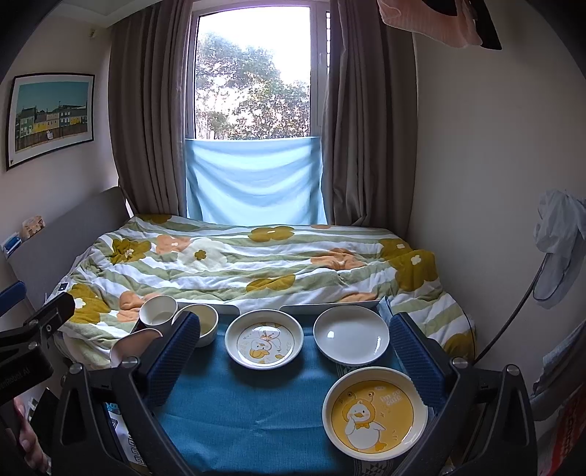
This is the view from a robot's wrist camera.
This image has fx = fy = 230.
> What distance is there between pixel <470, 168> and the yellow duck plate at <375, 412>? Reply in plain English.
Close to 109.5 centimetres.
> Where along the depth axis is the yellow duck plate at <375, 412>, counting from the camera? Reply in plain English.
Looks like 31.9 centimetres.
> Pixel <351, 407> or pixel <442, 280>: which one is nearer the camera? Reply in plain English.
It's pixel <351, 407>.
